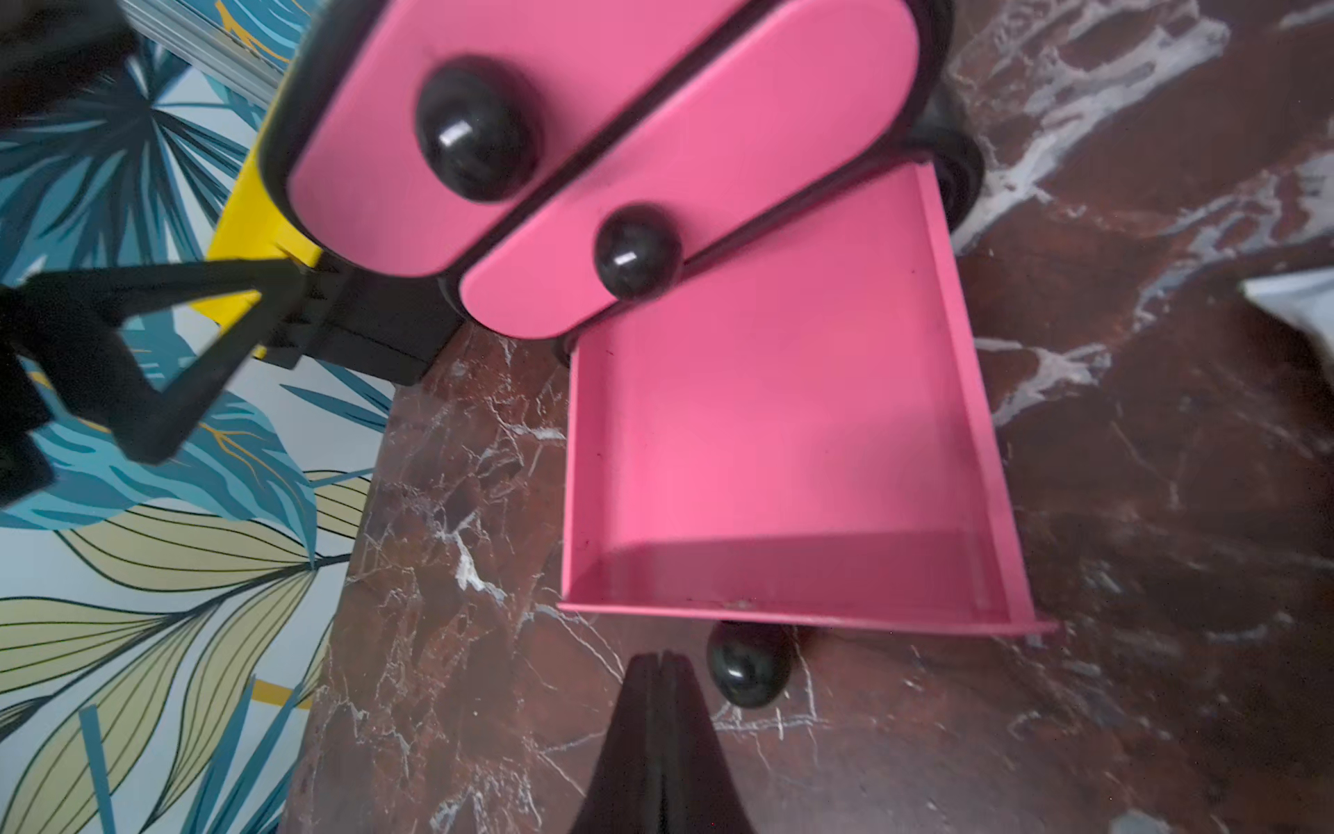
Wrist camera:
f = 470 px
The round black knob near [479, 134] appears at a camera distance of 107 mm.
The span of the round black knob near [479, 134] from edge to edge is 27 mm.
